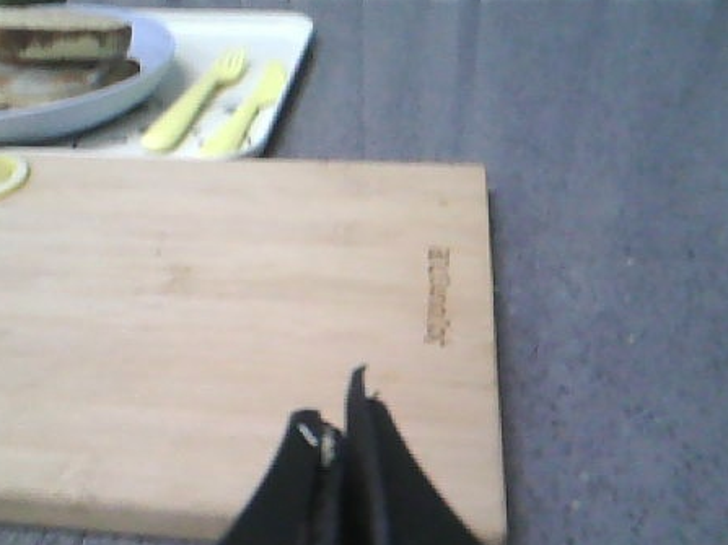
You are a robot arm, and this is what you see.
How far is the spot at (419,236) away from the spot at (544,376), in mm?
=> 95
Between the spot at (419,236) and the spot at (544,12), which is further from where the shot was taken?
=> spot at (544,12)
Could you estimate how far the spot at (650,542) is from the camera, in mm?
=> 270
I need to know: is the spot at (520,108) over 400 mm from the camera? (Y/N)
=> Y
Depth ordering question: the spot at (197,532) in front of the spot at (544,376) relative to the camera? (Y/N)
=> Y
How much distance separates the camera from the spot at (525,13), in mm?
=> 719
